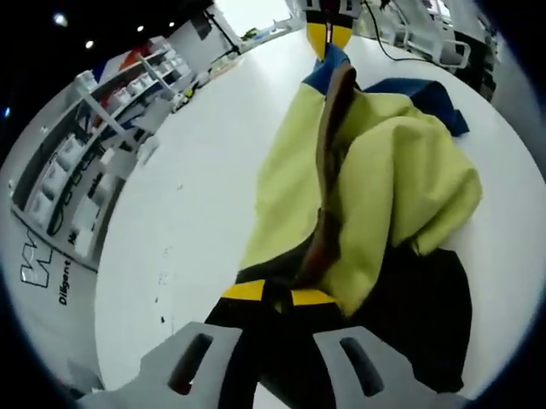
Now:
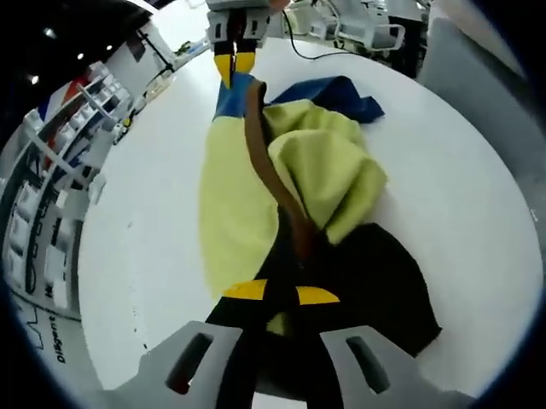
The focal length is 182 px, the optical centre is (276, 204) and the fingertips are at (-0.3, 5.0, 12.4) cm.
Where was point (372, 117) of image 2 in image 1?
[460, 131]
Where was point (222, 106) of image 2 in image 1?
[313, 77]
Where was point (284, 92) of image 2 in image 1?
[377, 84]
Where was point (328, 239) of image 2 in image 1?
[418, 248]
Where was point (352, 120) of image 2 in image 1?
[447, 129]
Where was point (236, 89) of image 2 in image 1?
[330, 63]
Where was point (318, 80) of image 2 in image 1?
[412, 80]
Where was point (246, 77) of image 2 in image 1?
[341, 53]
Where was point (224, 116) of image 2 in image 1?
[314, 88]
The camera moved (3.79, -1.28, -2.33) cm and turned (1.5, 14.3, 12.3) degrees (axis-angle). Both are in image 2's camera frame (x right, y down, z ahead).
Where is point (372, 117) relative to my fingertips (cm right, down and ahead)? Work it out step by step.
Match in image 1: (460, 131)
Lens distortion: too large to triangulate
Depth by eye ≈ 17.9 cm
Right of the camera ≈ 11.7 cm
Down from the camera ≈ -10.6 cm
From the fingertips = (right, down, depth) - fingertips = (11.7, -10.6, 17.9) - (-0.3, 5.0, 12.4) = (12.0, -15.6, 5.5) cm
Is that point where the fingertips would close? no
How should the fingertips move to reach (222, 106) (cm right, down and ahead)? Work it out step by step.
Match in image 1: (313, 77)
Lens distortion: too large to triangulate
Depth by eye ≈ 17.6 cm
Right of the camera ≈ -6.1 cm
Down from the camera ≈ -11.1 cm
From the fingertips = (right, down, depth) - fingertips = (-6.1, -11.1, 17.6) - (-0.3, 5.0, 12.4) = (-5.8, -16.1, 5.2) cm
Is that point where the fingertips would close? no
